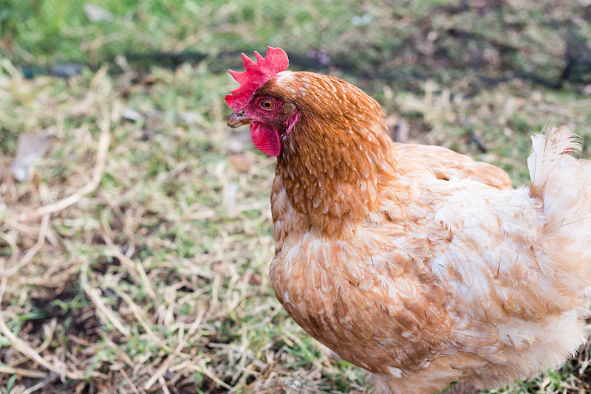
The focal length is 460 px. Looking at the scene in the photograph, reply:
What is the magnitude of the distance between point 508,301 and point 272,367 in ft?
4.48

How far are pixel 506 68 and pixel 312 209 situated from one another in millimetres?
3264

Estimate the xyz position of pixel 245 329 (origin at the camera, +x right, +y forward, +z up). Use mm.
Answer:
(-293, 2719, -780)

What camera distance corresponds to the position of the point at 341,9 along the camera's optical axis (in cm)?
513

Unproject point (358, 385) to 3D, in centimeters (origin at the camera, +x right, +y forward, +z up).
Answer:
(33, 244, -100)

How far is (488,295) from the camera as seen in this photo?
167 centimetres

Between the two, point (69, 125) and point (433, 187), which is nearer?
point (433, 187)

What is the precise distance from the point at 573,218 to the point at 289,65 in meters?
3.31

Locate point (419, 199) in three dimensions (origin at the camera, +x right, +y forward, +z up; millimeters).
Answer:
(493, 1844, -10)

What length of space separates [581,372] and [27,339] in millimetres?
3100

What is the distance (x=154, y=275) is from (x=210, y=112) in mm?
1707

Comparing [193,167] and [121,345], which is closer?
[121,345]

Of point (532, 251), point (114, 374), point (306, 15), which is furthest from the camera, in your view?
point (306, 15)

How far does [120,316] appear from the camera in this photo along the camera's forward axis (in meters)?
2.89

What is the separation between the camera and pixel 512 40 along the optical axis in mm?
4418

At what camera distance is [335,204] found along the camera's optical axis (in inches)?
70.9

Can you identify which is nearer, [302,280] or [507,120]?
[302,280]

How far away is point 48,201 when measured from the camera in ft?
11.8

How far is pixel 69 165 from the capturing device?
381cm

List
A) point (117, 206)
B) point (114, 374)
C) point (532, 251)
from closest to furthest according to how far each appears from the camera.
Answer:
point (532, 251), point (114, 374), point (117, 206)

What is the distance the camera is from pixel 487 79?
13.6 feet

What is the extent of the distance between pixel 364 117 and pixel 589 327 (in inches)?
67.4

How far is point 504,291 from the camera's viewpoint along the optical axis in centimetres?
165
